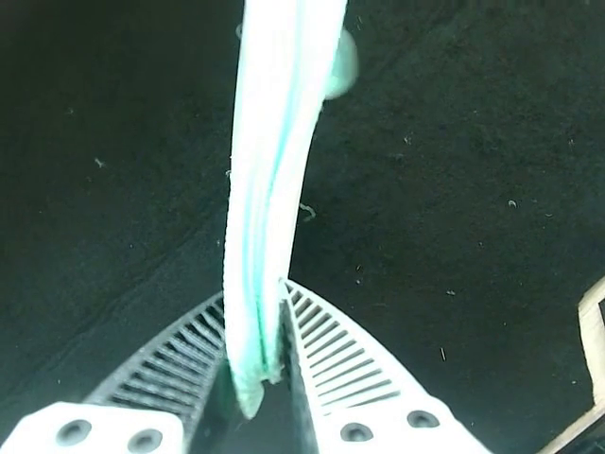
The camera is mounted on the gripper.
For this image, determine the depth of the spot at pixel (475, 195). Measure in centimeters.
Depth: 28.6 cm.

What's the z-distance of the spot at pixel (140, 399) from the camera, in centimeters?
8.4 cm.

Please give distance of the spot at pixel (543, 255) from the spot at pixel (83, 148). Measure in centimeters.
roughly 35.4 cm

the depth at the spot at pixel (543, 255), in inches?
Maybe 10.7 in.

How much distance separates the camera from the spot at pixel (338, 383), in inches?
The camera is 3.4 in from the spot at pixel (338, 383).

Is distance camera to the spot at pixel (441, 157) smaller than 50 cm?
Yep.

